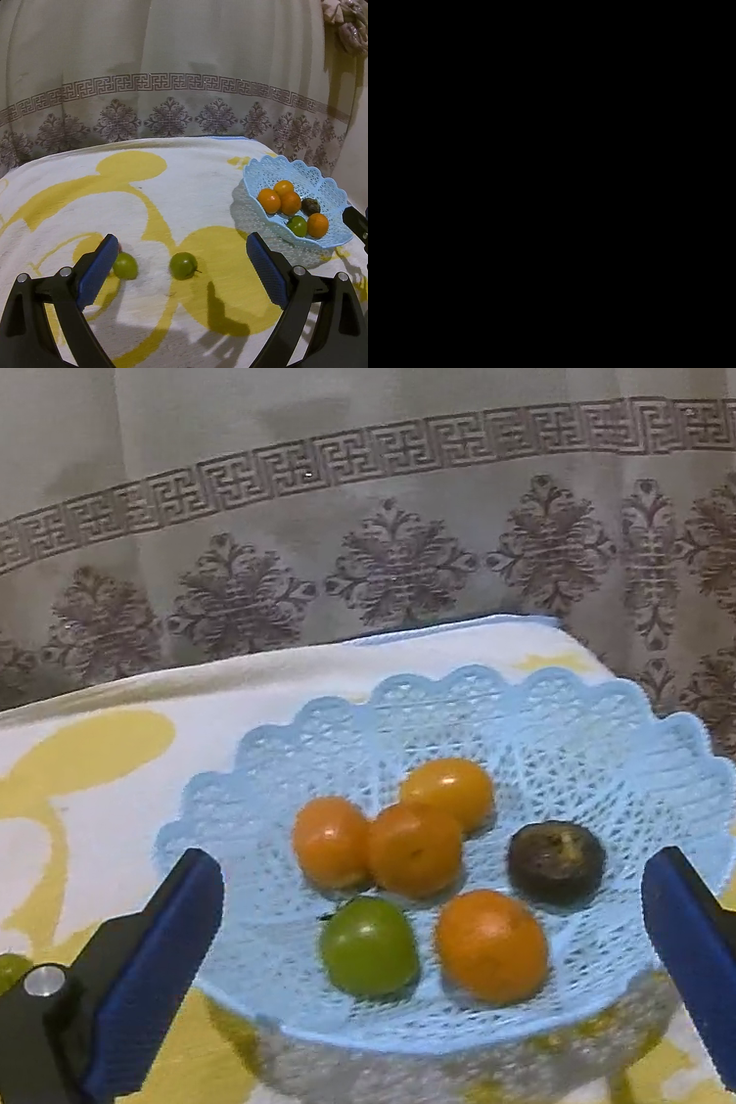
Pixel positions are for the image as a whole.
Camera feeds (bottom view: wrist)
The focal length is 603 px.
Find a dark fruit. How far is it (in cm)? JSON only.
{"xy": [554, 861], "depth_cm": 21.6}
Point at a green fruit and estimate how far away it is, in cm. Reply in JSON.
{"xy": [368, 947], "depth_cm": 18.7}
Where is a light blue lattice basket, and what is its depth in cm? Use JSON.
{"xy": [650, 761], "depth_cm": 24.3}
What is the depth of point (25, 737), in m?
0.455
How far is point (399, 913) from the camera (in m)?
0.197
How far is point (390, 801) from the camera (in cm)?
29.2
